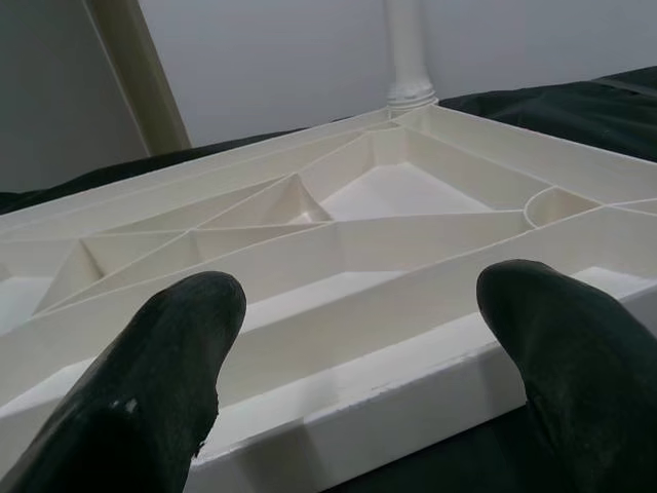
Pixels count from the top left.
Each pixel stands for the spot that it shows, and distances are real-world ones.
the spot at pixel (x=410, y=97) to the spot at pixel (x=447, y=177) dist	6.6 inches
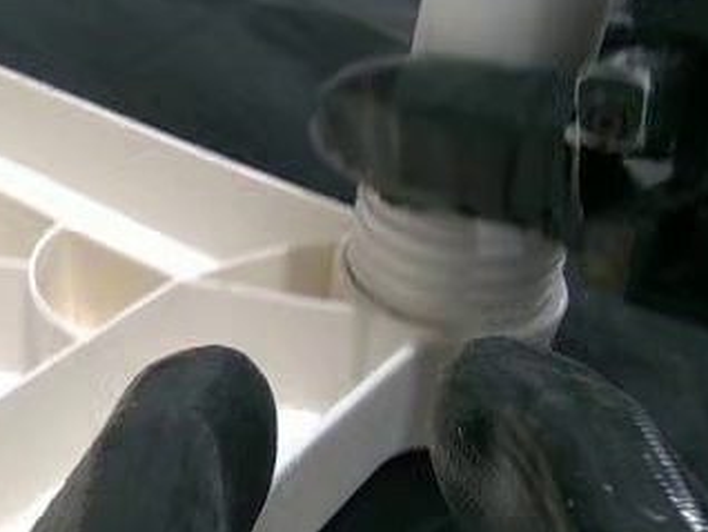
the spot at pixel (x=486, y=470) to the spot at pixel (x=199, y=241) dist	6.3 inches
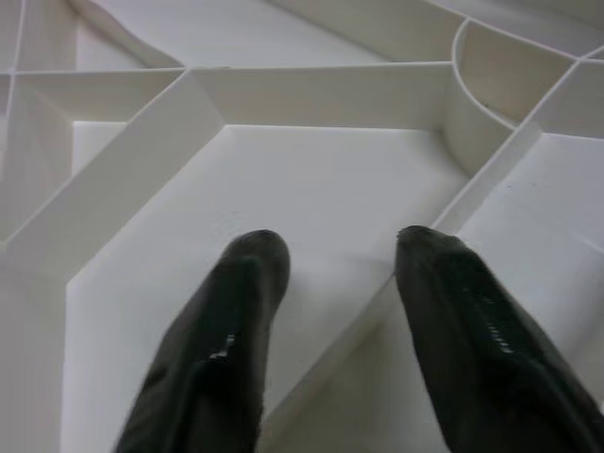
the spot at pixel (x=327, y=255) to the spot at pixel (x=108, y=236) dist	3.8 inches
